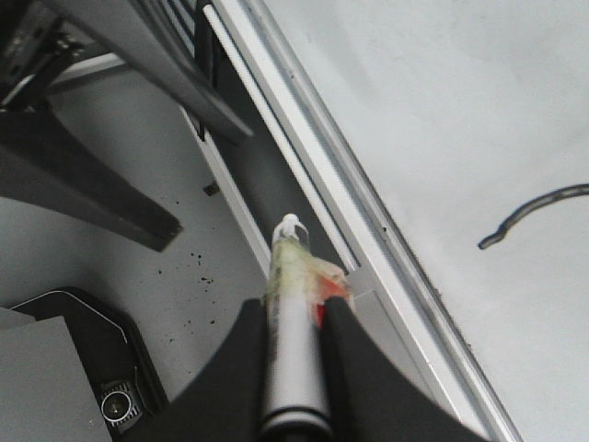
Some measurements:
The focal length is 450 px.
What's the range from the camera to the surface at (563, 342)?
19.4 centimeters.
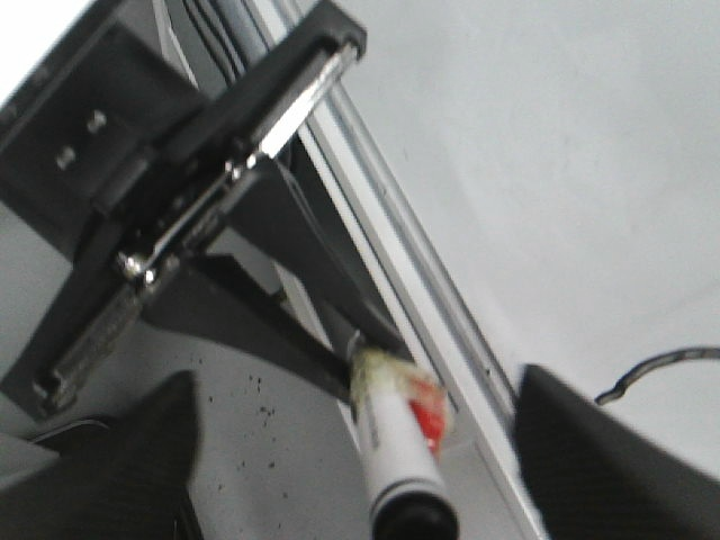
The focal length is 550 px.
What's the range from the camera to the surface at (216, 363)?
110.8 centimeters.
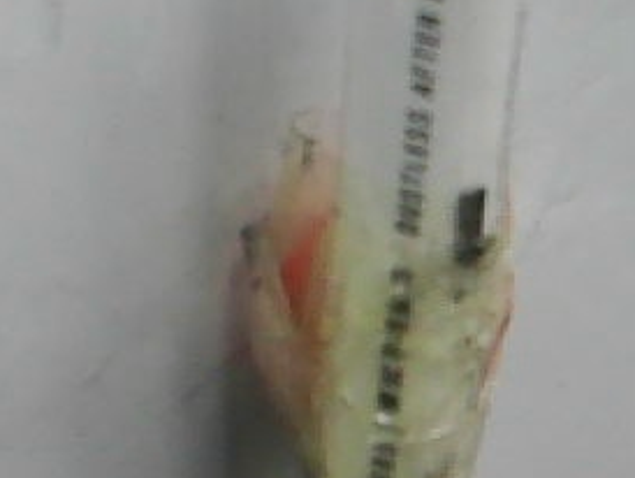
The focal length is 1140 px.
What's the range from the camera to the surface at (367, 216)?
9.4 centimeters.
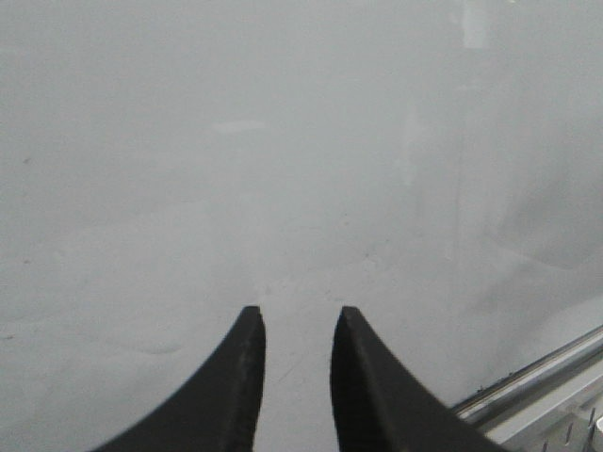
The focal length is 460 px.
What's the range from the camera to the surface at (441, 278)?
27.9 centimeters.
